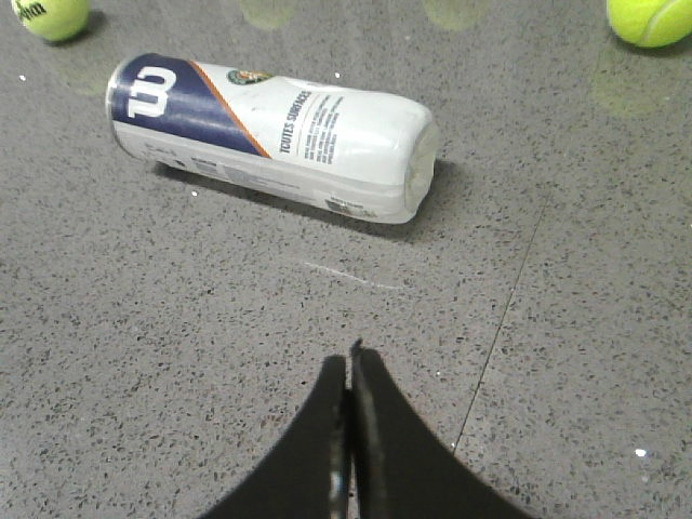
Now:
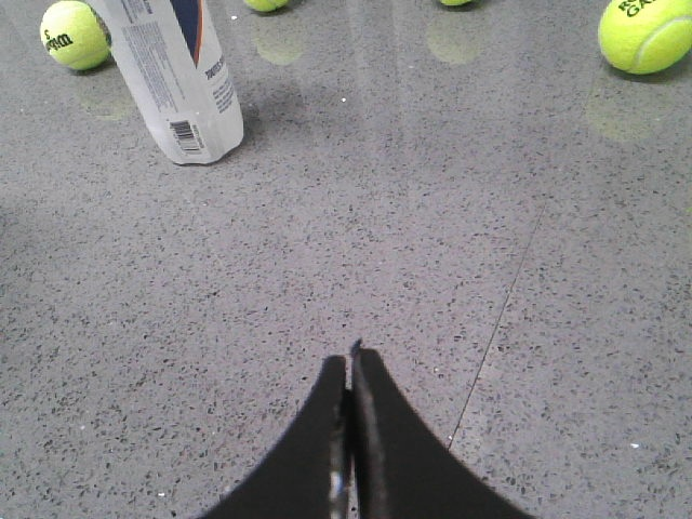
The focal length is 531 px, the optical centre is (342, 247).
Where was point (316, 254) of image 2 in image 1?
[312, 248]
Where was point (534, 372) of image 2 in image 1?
[538, 376]
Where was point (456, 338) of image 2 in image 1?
[459, 340]
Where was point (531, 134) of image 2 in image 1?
[535, 115]
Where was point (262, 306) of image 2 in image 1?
[258, 305]
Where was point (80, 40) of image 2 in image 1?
[54, 9]
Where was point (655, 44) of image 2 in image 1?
[666, 16]
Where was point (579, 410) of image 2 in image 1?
[584, 416]
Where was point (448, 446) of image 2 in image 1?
[451, 452]
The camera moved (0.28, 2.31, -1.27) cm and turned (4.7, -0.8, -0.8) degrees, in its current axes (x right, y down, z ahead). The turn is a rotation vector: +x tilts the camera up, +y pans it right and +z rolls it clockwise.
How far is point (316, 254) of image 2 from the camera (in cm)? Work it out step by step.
In image 1: (312, 248)
Lens distortion: small
With the camera's turn undone = (312, 248) rotated by (-4.7, 0.8, 0.8) degrees = (319, 291)
Shift in y = 291 - 254 = 37 px
Pixels from centre = 291 - 247 = 44 px
Depth = (focal length * move down - pixels from centre * move ahead) / shift = (531 * 2.31 - 44 * (-1.27)) / 37 = (1226.61 - (-55.88)) / 37 = 1282.49 / 37 = 34.7 cm
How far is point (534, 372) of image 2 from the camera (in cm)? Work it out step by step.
In image 1: (538, 376)
Lens distortion: small
With the camera's turn undone = (538, 376) rotated by (-4.7, 0.8, 0.8) degrees = (549, 427)
Shift in y = 427 - 372 = 55 px
Pixels from centre = 427 - 247 = 180 px
Depth = (focal length * move down - pixels from centre * move ahead) / shift = (531 * 2.31 - 180 * (-1.27)) / 55 = (1226.61 - (-228.6)) / 55 = 1455.21 / 55 = 26.5 cm
